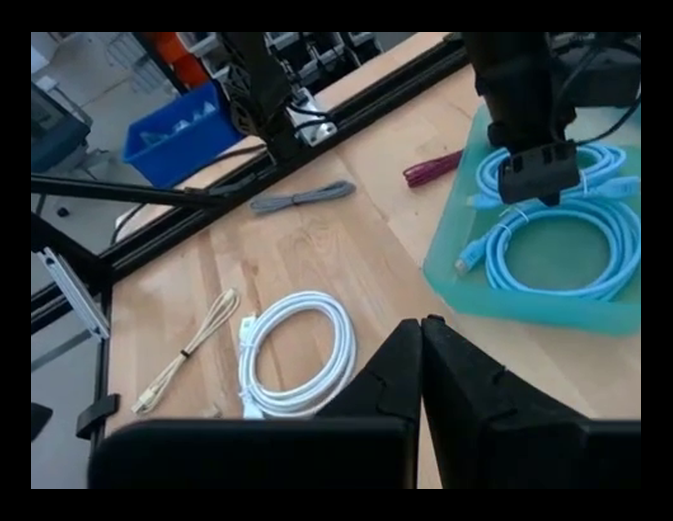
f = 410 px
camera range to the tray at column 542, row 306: 33.7 centimetres.
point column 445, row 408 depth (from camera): 7.7 centimetres.
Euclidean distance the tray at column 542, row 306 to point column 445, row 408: 30.4 centimetres.
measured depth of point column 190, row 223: 68.3 centimetres.
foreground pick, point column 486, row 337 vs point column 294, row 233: Point column 486, row 337.
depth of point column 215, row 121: 216.0 centimetres.
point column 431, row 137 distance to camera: 57.8 centimetres.
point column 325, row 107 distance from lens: 73.5 centimetres.
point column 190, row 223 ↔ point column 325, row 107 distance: 30.4 centimetres.
